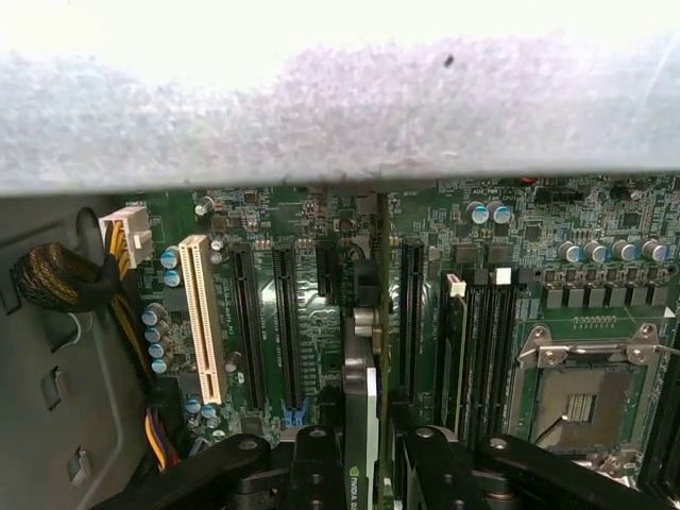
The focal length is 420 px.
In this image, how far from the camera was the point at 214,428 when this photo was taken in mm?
234

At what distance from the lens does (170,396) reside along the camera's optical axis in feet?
0.702

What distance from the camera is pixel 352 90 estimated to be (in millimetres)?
39

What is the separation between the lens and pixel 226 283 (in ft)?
0.680

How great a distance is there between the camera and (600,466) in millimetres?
239

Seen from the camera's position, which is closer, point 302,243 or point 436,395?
point 302,243

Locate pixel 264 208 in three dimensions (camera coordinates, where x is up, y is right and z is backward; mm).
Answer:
(24, -35, -196)

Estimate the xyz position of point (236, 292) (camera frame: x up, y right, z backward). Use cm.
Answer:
(-1.6, -5.0, -20.5)

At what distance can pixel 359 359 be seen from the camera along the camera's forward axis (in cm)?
14.9

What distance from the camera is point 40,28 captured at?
3.8 centimetres

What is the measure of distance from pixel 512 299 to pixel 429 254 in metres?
0.048

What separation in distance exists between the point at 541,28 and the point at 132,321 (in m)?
0.209

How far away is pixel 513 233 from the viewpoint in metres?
0.199

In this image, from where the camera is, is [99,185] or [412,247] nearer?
[99,185]

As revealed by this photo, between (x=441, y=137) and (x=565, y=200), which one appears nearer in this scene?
(x=441, y=137)

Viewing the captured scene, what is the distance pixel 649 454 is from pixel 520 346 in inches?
4.25

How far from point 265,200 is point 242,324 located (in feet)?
0.211
